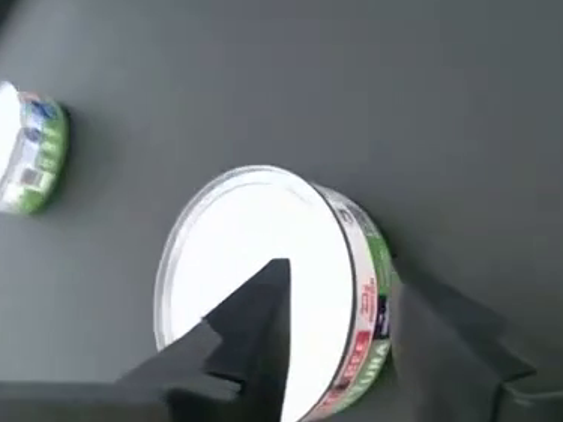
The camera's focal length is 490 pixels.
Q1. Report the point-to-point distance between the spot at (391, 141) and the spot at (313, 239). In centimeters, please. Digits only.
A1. 5

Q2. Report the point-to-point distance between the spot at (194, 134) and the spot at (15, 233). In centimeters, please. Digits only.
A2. 19

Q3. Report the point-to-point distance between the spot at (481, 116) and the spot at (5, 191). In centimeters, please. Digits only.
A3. 28

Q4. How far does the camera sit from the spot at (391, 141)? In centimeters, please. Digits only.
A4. 17

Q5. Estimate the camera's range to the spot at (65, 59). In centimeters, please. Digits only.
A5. 35

